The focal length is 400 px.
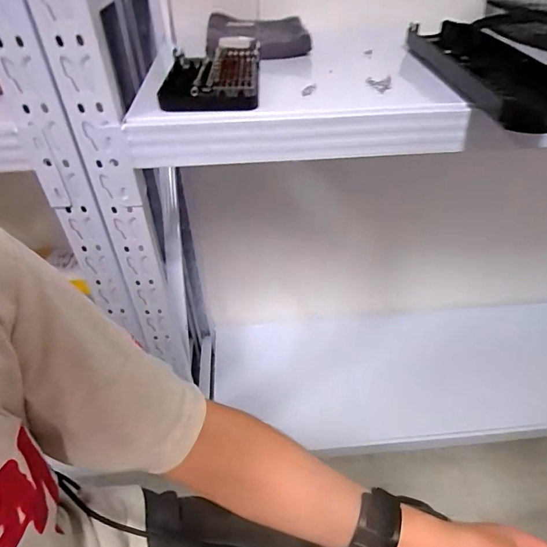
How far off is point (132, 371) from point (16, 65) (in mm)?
310

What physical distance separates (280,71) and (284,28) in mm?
81

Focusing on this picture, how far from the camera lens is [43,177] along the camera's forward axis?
46.0cm

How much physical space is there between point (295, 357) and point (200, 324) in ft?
0.959

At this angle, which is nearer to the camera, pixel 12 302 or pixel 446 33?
pixel 12 302

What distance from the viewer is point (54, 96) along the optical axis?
1.319ft

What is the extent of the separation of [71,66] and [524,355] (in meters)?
1.203

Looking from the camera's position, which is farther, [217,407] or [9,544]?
[217,407]

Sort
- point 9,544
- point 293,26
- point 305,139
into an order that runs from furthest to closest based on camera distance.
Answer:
point 293,26 > point 305,139 > point 9,544

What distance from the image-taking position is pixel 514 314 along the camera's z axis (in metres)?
1.214

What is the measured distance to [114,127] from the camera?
421 millimetres

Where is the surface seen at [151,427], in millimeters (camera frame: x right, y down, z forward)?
(-100, 126, 332)

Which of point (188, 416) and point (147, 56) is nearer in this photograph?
point (188, 416)

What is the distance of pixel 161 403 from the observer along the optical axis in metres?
0.343

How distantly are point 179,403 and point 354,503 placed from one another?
6.95 inches

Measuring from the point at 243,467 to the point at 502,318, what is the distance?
3.567 feet

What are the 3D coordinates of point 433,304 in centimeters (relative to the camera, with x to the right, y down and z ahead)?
(49.6, 9.6, 125.1)

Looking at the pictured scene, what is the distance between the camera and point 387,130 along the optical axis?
454mm

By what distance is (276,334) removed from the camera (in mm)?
1188

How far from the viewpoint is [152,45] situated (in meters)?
0.697

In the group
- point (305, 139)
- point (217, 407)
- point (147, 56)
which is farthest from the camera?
point (147, 56)

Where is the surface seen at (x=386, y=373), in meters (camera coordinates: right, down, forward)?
(0.303, 0.268, 1.086)

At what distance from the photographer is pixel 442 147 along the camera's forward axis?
1.542 ft
